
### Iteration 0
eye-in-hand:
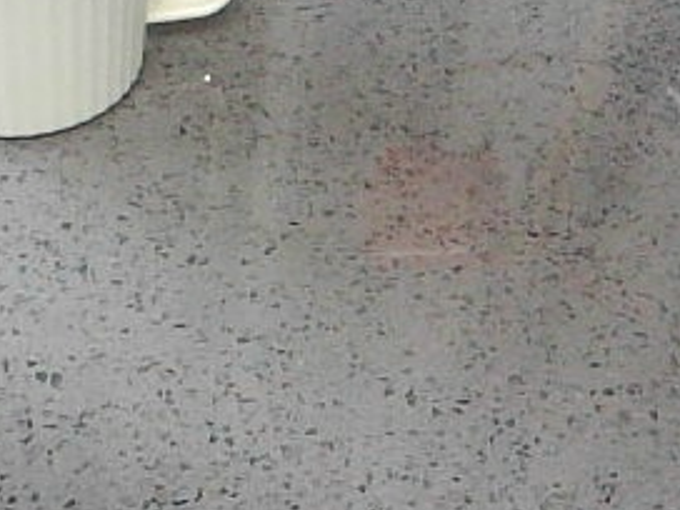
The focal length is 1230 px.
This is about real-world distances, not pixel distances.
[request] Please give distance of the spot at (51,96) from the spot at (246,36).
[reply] 75 mm
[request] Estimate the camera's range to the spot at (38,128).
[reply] 326 mm

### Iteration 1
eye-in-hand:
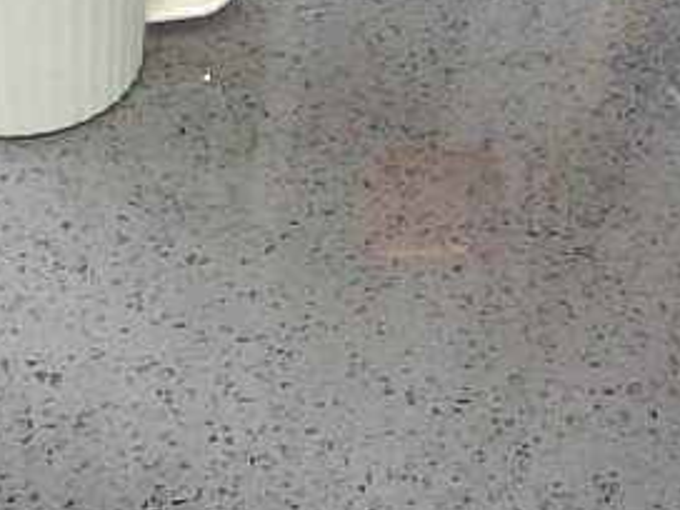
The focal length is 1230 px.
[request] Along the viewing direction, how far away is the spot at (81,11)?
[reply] 309 mm
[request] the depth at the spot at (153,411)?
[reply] 273 mm

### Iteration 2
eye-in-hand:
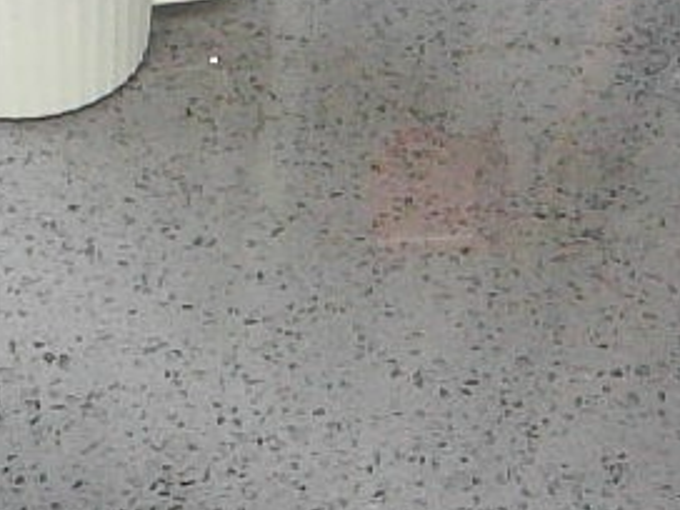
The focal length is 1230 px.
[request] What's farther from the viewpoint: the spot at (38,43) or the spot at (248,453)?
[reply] the spot at (38,43)
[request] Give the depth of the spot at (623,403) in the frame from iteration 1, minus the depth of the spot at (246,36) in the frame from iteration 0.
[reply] -77 mm
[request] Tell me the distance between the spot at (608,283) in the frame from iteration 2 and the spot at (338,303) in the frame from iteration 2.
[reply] 71 mm
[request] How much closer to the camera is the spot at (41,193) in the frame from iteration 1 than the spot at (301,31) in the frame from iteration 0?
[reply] 66 mm
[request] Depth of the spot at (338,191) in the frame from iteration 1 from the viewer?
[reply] 333 mm
